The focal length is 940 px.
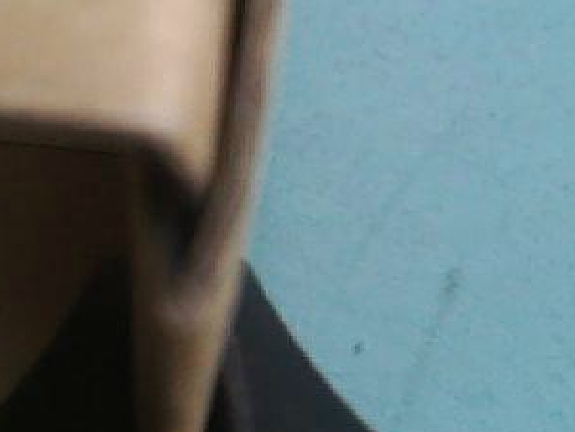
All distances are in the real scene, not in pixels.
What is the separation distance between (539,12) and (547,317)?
10.2 cm

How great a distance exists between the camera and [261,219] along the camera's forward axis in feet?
1.016

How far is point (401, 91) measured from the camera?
32.2cm

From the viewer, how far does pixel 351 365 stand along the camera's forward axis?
315 mm

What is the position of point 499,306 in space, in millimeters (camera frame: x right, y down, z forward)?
(67, 28, 327)

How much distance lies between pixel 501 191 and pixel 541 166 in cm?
1.7

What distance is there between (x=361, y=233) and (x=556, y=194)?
0.222 feet

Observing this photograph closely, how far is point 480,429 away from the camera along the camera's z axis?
0.324m

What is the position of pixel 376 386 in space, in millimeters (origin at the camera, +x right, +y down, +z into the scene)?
(27, 53, 317)

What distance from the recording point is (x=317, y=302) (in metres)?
0.313

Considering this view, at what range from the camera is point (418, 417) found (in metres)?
0.320

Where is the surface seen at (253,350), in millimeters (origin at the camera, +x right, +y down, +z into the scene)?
(-3, 13, 98)

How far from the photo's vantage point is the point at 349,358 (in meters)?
0.315

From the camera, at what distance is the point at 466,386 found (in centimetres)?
32.4

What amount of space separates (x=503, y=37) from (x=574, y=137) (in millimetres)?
41

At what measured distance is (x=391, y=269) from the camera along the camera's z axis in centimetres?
31.9

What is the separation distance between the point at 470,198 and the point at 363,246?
40mm

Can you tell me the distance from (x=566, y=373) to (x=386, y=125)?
9.7cm
